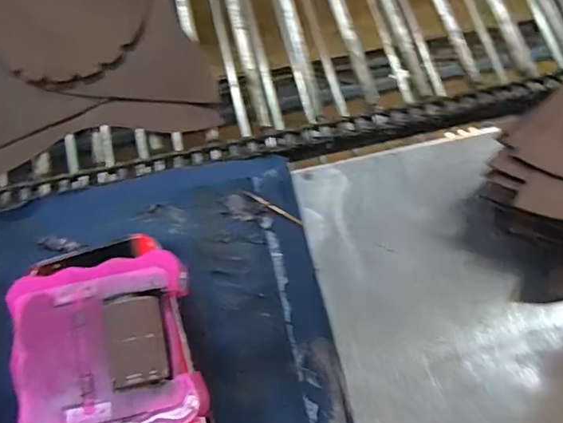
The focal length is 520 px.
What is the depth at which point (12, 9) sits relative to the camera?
1.768 feet

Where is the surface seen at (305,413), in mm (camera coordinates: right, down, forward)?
(19, 163, 426)

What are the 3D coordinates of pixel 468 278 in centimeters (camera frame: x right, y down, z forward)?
(16.9, 6.1, 48.1)

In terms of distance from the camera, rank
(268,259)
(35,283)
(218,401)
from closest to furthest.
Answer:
(35,283) < (218,401) < (268,259)

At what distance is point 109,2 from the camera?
561 mm

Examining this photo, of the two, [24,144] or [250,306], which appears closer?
[250,306]

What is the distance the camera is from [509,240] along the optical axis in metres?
0.480

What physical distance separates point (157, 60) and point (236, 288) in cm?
26.7

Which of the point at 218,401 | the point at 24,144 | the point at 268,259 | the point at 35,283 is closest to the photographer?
the point at 35,283

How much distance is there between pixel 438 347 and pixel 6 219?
402mm

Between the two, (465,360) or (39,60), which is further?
(39,60)

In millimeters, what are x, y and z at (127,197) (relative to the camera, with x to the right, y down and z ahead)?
(-143, -13, 474)

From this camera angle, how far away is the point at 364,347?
0.459 meters

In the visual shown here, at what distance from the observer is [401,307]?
475 mm

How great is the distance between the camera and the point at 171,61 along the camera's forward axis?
55.3 cm

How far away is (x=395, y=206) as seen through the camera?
495 millimetres

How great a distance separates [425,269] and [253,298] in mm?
161

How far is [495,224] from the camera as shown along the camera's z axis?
484mm

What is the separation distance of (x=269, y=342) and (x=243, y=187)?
142 millimetres

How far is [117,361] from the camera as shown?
312 mm

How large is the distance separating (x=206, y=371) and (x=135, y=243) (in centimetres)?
13.1

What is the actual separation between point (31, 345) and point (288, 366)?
0.208 meters

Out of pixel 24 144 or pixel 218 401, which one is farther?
pixel 24 144
